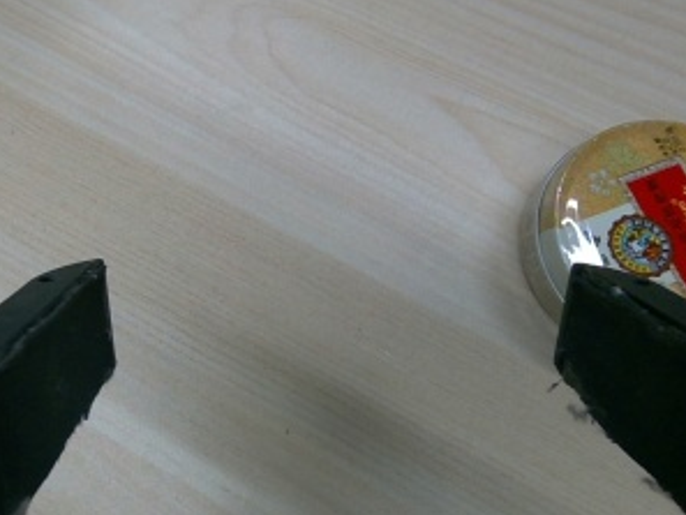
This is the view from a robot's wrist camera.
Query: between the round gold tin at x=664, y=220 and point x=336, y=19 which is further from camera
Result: point x=336, y=19
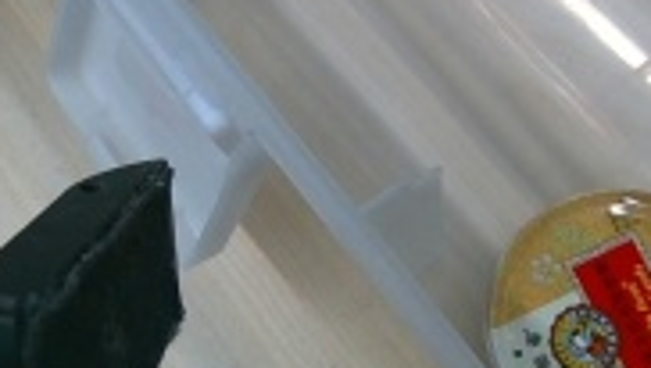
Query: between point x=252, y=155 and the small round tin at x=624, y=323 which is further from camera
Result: the small round tin at x=624, y=323
